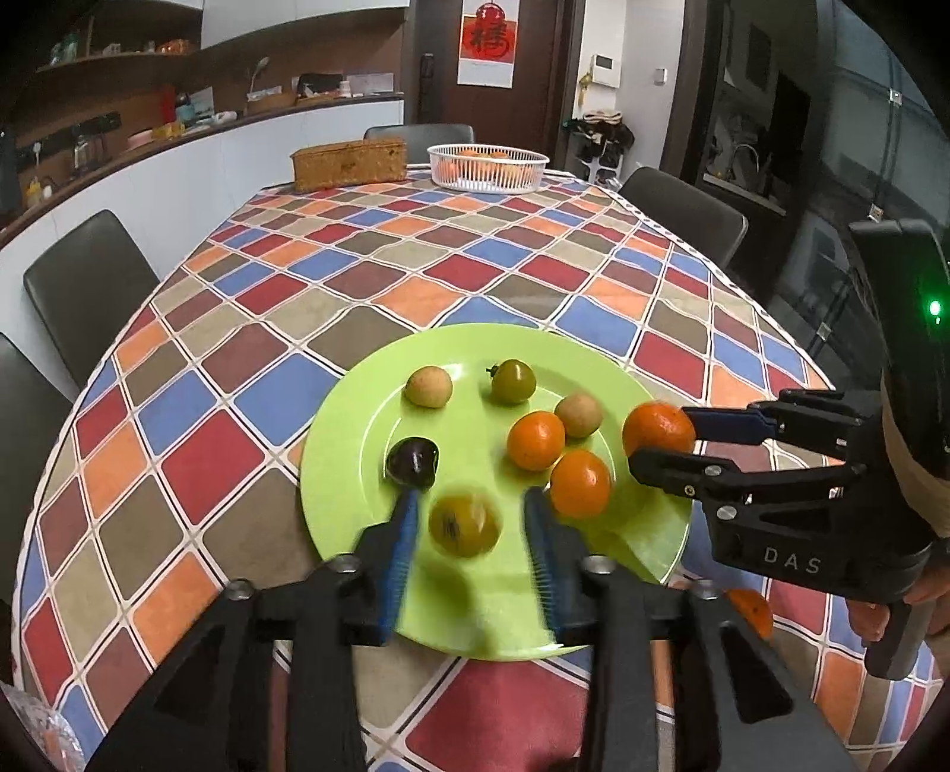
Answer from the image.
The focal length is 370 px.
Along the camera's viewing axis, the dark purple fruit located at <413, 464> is 17.7 cm out.
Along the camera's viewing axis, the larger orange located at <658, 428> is 16.2 cm out.
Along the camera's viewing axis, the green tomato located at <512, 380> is 22.3 cm out.
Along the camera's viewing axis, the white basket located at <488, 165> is 59.1 cm out.
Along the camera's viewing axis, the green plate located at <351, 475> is 18.2 cm out.
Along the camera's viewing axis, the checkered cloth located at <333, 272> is 36.3 cm out.
